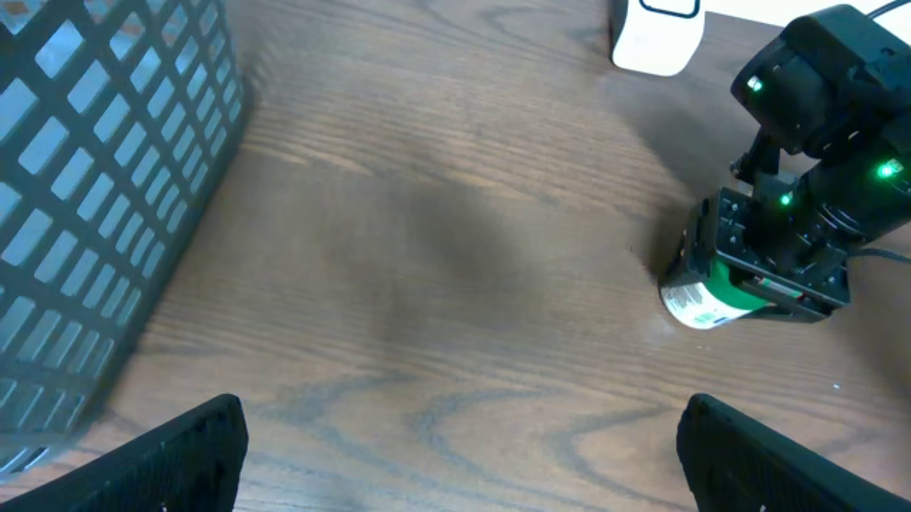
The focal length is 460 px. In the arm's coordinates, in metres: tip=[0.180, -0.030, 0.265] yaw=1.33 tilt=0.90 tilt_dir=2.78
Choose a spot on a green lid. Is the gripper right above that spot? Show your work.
Green lid: pixel (729, 293)
Spot straight below the gripper: (399, 457)
Gap right in the image ≈ 0.237 m
Gap up in the image ≈ 0.113 m
Image right, in the arm's axes = (cos(yaw), sin(yaw)) = (cos(1.33), sin(1.33)) = (0.238, 0.971)
Image up, in the arm's axes = (-sin(yaw), cos(yaw)) = (-0.971, 0.238)
Move = gap right × image right + gap up × image up = 0.237 × (0.238, 0.971) + 0.113 × (-0.971, 0.238) = (-0.053, 0.257) m
Goal = tip + move = (0.180, -0.030) + (-0.053, 0.257) = (0.127, 0.227) m
Length of the move = √((-0.053)² + 0.257²) = 0.262 m
Lined up (within 0.02 m)? 0.262 ≥ 0.02, so no
